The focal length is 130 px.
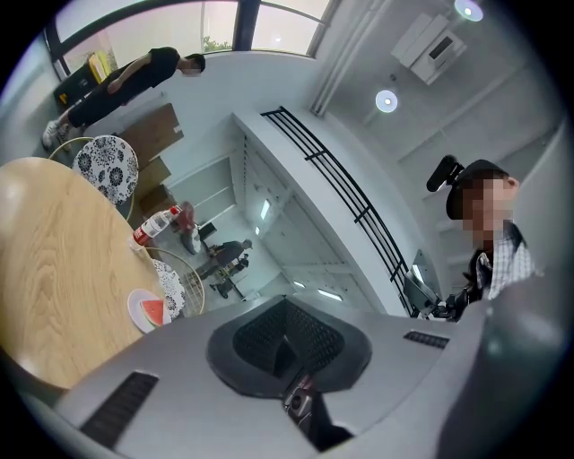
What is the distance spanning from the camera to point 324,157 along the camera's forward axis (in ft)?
7.97

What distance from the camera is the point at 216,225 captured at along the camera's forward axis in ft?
17.20

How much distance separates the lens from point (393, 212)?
2465 mm

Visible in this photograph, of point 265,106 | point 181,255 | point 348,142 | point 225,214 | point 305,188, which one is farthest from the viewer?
point 225,214

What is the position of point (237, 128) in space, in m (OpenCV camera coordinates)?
(-1.014, -2.137, 2.430)

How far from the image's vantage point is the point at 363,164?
262.3 centimetres

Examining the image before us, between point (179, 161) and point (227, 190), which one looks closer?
point (179, 161)

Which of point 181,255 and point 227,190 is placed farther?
point 227,190

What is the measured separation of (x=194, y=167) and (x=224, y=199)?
2.16m

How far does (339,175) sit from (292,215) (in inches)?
50.11

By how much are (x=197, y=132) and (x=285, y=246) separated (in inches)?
144.49

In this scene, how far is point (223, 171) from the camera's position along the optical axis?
3.45 meters

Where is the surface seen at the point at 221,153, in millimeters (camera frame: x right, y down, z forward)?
(-1495, -1760, 2787)

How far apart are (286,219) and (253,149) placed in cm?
179.9

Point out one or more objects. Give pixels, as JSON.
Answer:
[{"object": "slice", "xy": [153, 310]}]

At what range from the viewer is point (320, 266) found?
312.9 cm

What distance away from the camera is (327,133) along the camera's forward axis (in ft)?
8.98

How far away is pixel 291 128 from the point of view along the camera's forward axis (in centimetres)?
249.0
